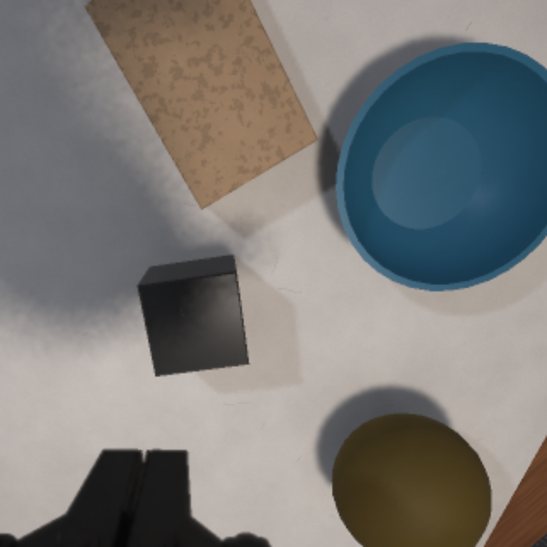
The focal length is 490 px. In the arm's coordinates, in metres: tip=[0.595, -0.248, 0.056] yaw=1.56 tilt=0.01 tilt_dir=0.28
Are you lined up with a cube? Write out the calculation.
Cube: pixel (193, 316)
Going straight down, the gripper lands at: (179, 340)
Offset right in the image ≈ 0.006 m
Offset up in the image ≈ 0.011 m
Image right, in the arm's axes = (cos(yaw), sin(yaw)) = (cos(1.56), sin(1.56)) = (0.011, 1.000)
Image up, in the arm's axes = (-sin(yaw), cos(yaw)) = (-1.000, 0.011)
Move = offset right · image right + offset up · image up = 0.006 · (0.011, 1.000) + 0.011 · (-1.000, 0.011) = (-0.011, 0.006) m
Goal = tip + move = (0.595, -0.248) + (-0.011, 0.006) = (0.584, -0.242) m
Length of the move = √((-0.011)² + 0.006²) = 0.013 m
Lined up (within 0.02 m)? 0.013 < 0.02, so yes
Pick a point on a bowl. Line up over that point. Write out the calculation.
Bowl: pixel (457, 166)
Going straight down, the gripper lands at: (179, 340)
Offset right in the image ≈ 0.125 m
Offset up in the image ≈ 0.070 m
Image right, in the arm's axes = (cos(yaw), sin(yaw)) = (cos(1.56), sin(1.56)) = (0.011, 1.000)
Image up, in the arm's axes = (-sin(yaw), cos(yaw)) = (-1.000, 0.011)
Move = offset right · image right + offset up · image up = 0.125 · (0.011, 1.000) + 0.070 · (-1.000, 0.011) = (-0.069, 0.126) m
Goal = tip + move = (0.595, -0.248) + (-0.069, 0.126) = (0.526, -0.122) m
Length of the move = √((-0.069)² + 0.126²) = 0.144 m
Lined up already (within 0.02 m)? 0.144 ≥ 0.02, so no
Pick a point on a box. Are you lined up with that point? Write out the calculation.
Box: pixel (207, 87)
Going straight down, the gripper lands at: (179, 340)
Offset right in the image ≈ 0.012 m
Offset up in the image ≈ 0.101 m
Image right, in the arm's axes = (cos(yaw), sin(yaw)) = (cos(1.56), sin(1.56)) = (0.011, 1.000)
Image up, in the arm's axes = (-sin(yaw), cos(yaw)) = (-1.000, 0.011)
Move = offset right · image right + offset up · image up = 0.012 · (0.011, 1.000) + 0.101 · (-1.000, 0.011) = (-0.101, 0.013) m
Goal = tip + move = (0.595, -0.248) + (-0.101, 0.013) = (0.494, -0.235) m
Length of the move = √((-0.101)² + 0.013²) = 0.102 m
Lined up (within 0.02 m)? 0.102 ≥ 0.02, so no
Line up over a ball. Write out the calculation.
Ball: pixel (411, 491)
Going straight down, the gripper lands at: (179, 340)
Offset right in the image ≈ 0.098 m
Offset up in the image ≈ -0.059 m
Image right, in the arm's axes = (cos(yaw), sin(yaw)) = (cos(1.56), sin(1.56)) = (0.011, 1.000)
Image up, in the arm's axes = (-sin(yaw), cos(yaw)) = (-1.000, 0.011)
Move = offset right · image right + offset up · image up = 0.098 · (0.011, 1.000) + (-0.059) · (-1.000, 0.011) = (0.060, 0.097) m
Goal = tip + move = (0.595, -0.248) + (0.060, 0.097) = (0.655, -0.151) m
Length of the move = √(0.060² + 0.097²) = 0.114 m
Lined up already (within 0.02 m)? 0.114 ≥ 0.02, so no
